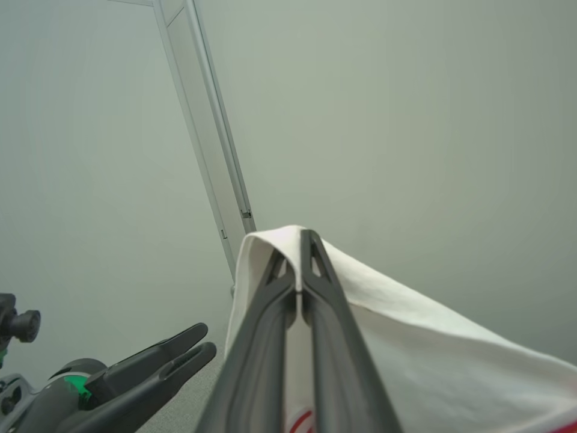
Prompt: Note to self: check how much farther pixel (439, 118) is from the camera than pixel (559, 82).
Response: Roughly 12 centimeters

Prompt: Note to self: check how much farther pixel (338, 218) is from the camera than pixel (378, 135).
Response: Roughly 12 centimeters

Prompt: So how far away from us is pixel (505, 101) in this picture?
Response: Roughly 47 centimeters

Prompt: Of the two, pixel (513, 175) and pixel (566, 32), which one is farther back?
Response: Pixel (513, 175)

